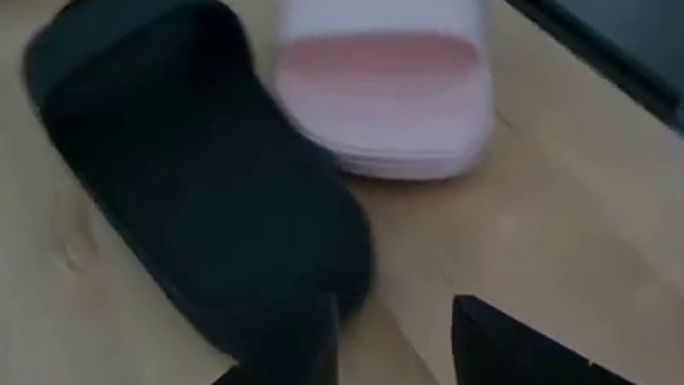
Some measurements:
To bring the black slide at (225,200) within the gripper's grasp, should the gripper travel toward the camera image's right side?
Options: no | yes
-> no
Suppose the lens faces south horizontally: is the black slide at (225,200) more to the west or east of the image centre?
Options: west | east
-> east
